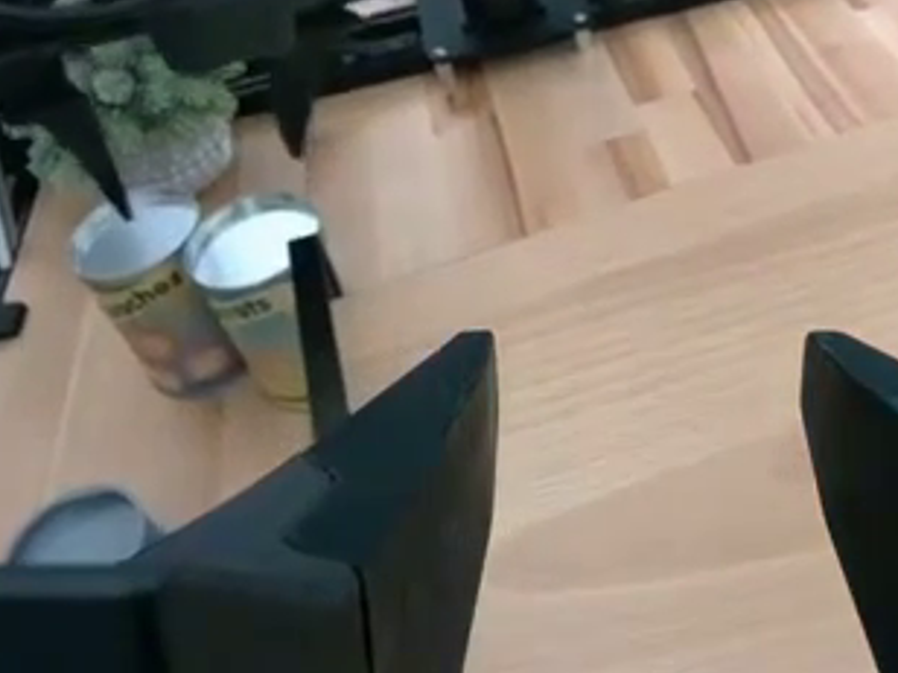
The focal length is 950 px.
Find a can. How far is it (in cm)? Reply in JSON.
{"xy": [240, 243], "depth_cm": 46.9}
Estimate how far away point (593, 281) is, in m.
0.345
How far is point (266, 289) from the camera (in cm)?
44.2
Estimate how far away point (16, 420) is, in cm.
52.7
